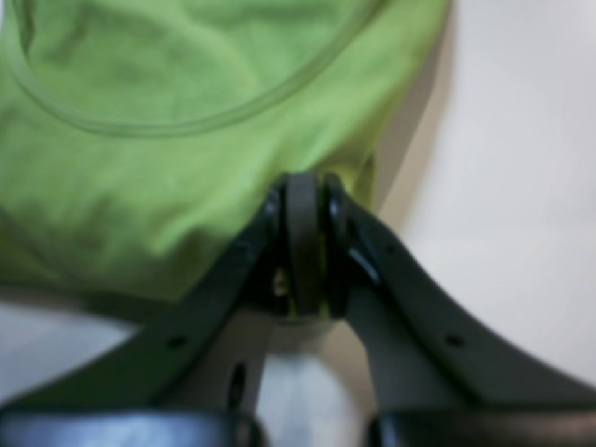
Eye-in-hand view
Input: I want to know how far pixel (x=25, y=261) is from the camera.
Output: 16.0 cm.
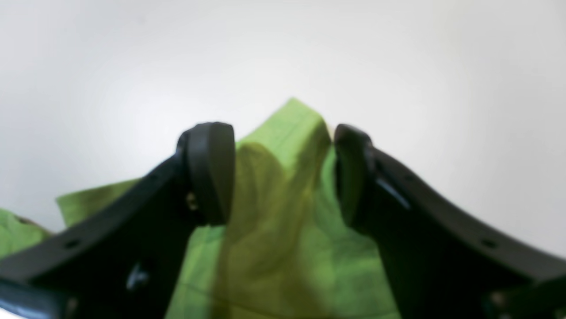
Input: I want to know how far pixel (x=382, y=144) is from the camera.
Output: 12.0 cm.
